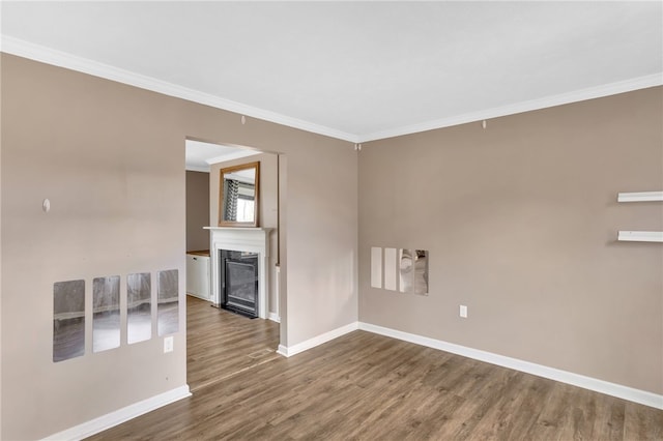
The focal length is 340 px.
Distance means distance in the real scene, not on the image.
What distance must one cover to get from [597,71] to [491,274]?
1.91 meters

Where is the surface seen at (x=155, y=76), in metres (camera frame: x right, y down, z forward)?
(-1.32, -1.08, 2.51)

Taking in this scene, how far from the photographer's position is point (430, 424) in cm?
240

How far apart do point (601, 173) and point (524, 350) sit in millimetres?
1725

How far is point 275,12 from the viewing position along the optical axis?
1.74 meters

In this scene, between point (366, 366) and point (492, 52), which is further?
point (366, 366)

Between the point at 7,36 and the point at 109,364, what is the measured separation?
2173 mm

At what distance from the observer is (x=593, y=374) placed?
285 centimetres

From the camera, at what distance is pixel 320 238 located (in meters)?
3.98

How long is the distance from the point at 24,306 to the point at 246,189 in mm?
3416

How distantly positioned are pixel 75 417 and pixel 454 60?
3501 mm

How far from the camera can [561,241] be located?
2.98 meters

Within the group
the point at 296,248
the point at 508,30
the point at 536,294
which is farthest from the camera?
the point at 296,248

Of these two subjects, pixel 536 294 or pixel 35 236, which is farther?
pixel 536 294

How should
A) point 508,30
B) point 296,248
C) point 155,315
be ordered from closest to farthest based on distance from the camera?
point 508,30
point 155,315
point 296,248

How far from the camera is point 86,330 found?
2.30m

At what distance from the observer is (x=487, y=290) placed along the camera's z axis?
3.40m

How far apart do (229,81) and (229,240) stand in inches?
131

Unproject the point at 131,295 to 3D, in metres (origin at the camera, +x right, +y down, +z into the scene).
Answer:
(-1.49, 0.56, 2.50)

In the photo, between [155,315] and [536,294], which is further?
[536,294]

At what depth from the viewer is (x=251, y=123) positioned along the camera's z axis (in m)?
3.25

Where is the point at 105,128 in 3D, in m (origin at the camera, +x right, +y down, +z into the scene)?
(-1.60, -0.65, 2.37)

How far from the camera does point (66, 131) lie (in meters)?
2.22
